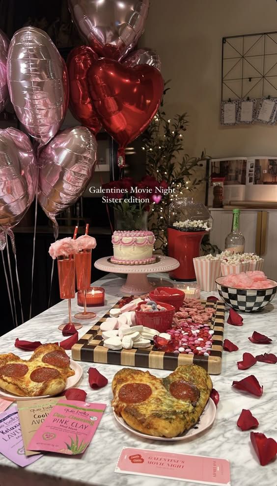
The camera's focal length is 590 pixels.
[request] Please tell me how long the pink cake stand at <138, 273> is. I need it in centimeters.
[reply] about 28 cm
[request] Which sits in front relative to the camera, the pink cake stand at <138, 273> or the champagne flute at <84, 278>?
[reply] the champagne flute
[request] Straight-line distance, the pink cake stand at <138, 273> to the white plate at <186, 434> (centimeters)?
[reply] about 88 cm
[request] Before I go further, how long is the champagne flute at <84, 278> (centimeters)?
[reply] about 27 cm
